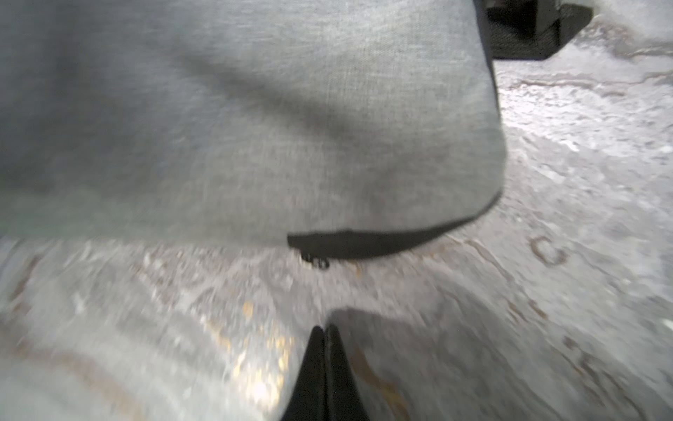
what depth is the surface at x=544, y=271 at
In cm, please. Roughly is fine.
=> 10 centimetres.
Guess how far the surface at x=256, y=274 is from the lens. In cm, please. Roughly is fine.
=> 12 centimetres.
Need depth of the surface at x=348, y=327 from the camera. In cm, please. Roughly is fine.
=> 11 centimetres.
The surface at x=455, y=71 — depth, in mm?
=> 126 millimetres.
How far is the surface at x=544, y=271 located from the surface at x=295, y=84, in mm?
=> 140 millimetres.
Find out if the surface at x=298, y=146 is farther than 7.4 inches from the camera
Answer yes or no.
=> No.
